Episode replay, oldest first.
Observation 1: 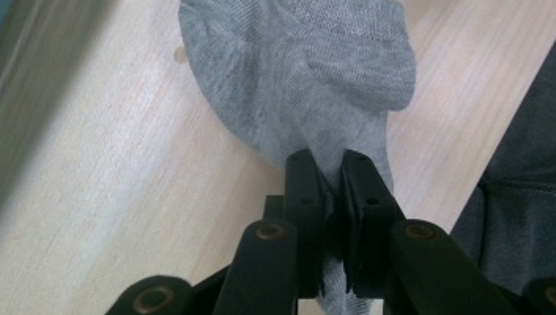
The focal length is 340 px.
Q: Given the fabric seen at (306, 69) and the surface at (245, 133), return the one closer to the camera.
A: the fabric seen at (306, 69)
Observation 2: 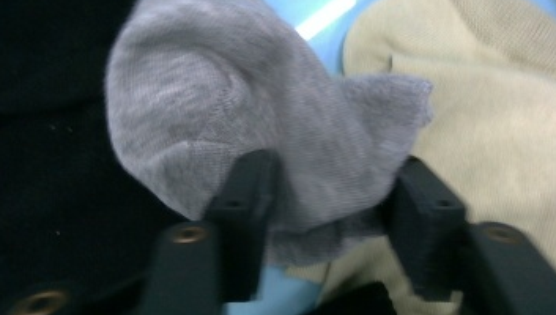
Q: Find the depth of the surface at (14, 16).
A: about 103 millimeters
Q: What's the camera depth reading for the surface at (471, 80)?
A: about 119 millimeters
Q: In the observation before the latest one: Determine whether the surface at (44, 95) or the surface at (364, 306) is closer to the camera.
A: the surface at (364, 306)
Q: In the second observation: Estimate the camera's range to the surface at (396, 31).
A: about 121 millimeters
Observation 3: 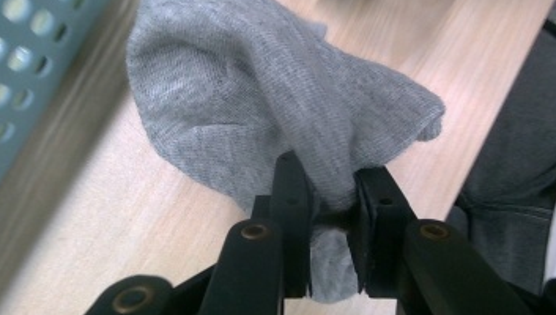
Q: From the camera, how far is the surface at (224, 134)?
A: about 121 millimeters
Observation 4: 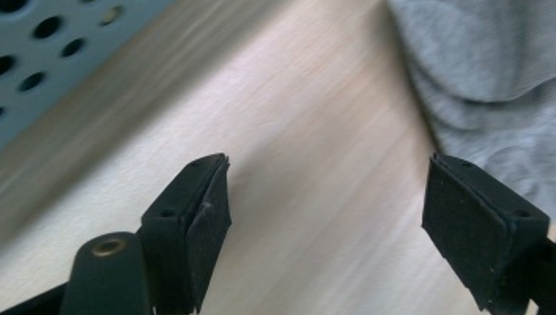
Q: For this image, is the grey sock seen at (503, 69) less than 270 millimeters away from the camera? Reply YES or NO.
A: YES
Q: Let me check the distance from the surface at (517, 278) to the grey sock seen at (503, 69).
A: about 121 millimeters
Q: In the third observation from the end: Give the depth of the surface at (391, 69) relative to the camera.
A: about 118 millimeters
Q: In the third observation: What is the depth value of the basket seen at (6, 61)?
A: about 115 millimeters
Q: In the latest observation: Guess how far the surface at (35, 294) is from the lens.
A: about 121 millimeters
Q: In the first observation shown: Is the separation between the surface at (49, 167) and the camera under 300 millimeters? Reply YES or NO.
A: YES
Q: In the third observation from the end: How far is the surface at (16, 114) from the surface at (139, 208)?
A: about 44 millimeters
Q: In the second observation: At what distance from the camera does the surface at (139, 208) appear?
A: about 106 millimeters
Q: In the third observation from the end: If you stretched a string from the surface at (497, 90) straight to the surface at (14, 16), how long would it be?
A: about 158 millimeters
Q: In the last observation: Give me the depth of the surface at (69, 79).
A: about 116 millimeters
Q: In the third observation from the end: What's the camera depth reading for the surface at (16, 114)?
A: about 101 millimeters
